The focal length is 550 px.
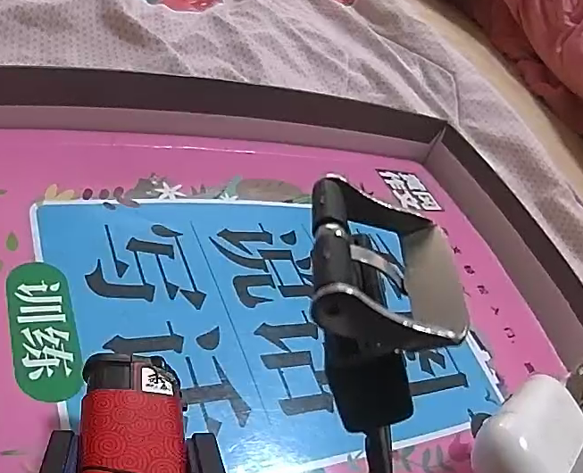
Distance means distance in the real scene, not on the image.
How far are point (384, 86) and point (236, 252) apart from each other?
0.800 feet

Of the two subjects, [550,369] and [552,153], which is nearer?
[550,369]

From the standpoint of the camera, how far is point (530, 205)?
0.405 metres

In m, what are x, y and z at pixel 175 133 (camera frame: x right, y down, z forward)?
(-0.052, -0.049, 0.251)

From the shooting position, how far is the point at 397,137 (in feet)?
1.048

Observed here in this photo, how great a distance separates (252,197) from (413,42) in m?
0.355

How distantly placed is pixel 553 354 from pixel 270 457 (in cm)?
17.2

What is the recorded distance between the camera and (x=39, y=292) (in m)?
0.158

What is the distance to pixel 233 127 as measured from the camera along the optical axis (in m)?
0.265

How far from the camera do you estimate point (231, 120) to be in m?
0.262

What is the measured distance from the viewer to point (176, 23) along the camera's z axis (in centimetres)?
35.2

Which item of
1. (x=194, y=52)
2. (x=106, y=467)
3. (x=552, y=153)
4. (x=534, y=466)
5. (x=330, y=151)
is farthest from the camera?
(x=552, y=153)

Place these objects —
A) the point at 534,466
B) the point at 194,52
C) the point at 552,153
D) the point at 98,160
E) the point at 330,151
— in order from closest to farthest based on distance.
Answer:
the point at 534,466 → the point at 98,160 → the point at 330,151 → the point at 194,52 → the point at 552,153

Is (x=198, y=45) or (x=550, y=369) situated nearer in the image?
(x=550, y=369)

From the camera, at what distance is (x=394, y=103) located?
1.267 ft

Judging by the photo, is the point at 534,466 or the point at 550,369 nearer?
the point at 534,466

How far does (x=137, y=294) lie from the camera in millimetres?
173

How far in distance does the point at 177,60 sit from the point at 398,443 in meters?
0.243

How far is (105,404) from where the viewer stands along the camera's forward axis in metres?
0.111

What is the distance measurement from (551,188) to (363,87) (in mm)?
166

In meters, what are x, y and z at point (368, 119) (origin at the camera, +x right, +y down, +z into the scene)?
(0.045, -0.065, 0.303)

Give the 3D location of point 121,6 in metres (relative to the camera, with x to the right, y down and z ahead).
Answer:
(-0.100, -0.152, 0.324)
